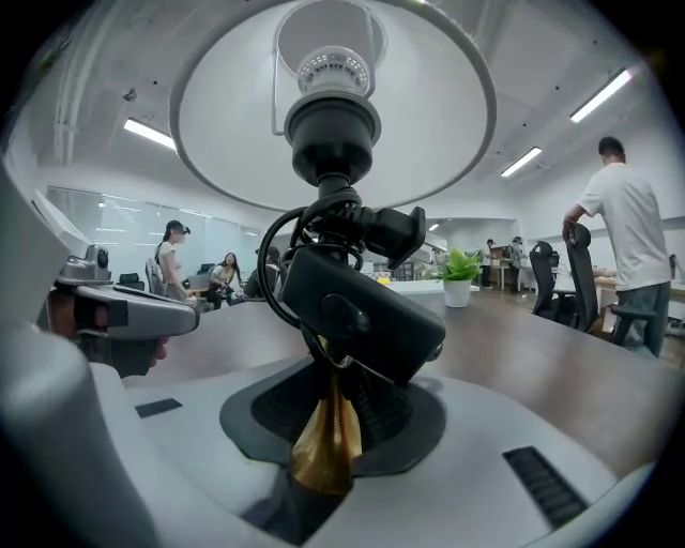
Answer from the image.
Q: Which is nearer in depth, the spot at x=294, y=338 or the spot at x=370, y=267?
A: The spot at x=294, y=338.
Q: What's the range from the camera to the spot at x=217, y=243 in m? A rough figure will do.
A: About 3.2 metres.
Q: Estimate the distance that separates the spot at x=465, y=361 and the spot at x=203, y=263. Answer in m. A rough figure will do.
A: About 4.1 metres.
Q: Is the camera closer to the spot at x=465, y=361 than to the spot at x=203, y=263? Answer yes or no.
A: Yes.
Q: Work out how far the spot at x=255, y=224 is from the camera's viewpoint. Answer in m. A rough figure will do.
A: About 4.3 metres.
Q: what's the real distance the spot at x=255, y=224 to the spot at x=456, y=272
Answer in m. A rough figure will do.
A: About 5.0 metres.
Q: Depth of the spot at x=456, y=272 from the viewer in m? A rough figure will do.
A: About 0.5 metres.
